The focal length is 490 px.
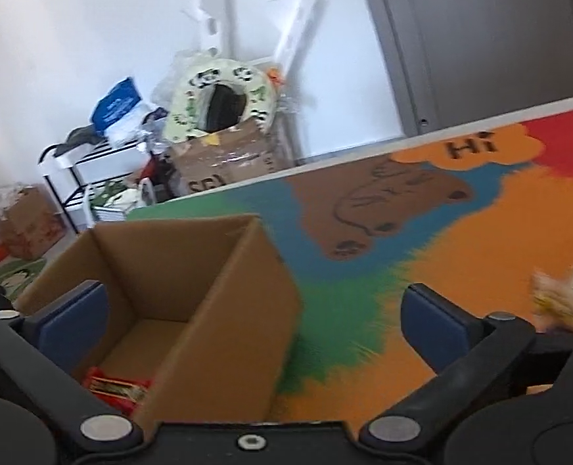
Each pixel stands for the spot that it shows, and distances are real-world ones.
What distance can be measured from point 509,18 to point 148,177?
1.599 metres

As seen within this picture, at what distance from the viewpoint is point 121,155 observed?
2081 millimetres

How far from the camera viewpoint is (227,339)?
0.813 ft

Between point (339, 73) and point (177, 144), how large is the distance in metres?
0.690

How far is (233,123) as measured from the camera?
1746mm

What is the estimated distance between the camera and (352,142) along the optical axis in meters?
2.018

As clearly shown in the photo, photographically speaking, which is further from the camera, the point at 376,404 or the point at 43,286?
the point at 43,286

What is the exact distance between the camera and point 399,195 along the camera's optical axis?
45.6cm

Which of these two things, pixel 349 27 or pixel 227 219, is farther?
pixel 349 27

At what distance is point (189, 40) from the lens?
1.851 m

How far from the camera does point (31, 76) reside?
2039 millimetres

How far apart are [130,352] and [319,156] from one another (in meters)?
1.780

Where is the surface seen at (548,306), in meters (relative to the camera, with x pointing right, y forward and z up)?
(0.145, 0.243, -0.044)

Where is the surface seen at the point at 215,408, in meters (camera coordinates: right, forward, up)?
(-0.033, 0.231, -0.088)

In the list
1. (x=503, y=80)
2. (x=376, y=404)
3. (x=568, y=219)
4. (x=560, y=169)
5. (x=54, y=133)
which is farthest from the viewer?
(x=54, y=133)

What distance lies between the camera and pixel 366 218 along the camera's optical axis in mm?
443

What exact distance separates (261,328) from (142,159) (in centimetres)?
193.2

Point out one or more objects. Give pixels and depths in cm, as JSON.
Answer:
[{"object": "red bar", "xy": [117, 387], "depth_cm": 31.1}]
